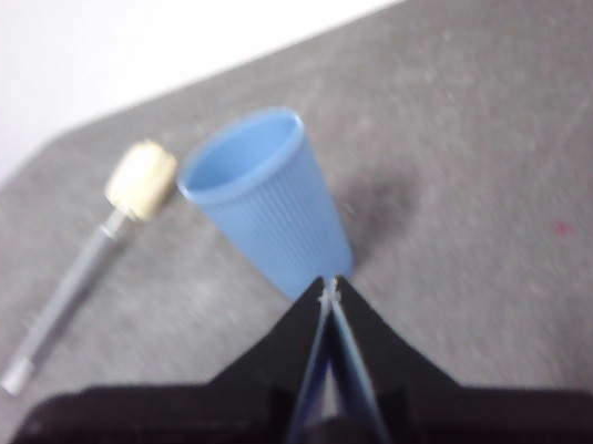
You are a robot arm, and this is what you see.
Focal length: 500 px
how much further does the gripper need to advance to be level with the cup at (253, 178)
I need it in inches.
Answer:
5.5 in
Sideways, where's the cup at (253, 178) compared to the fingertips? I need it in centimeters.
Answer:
4.1 cm left
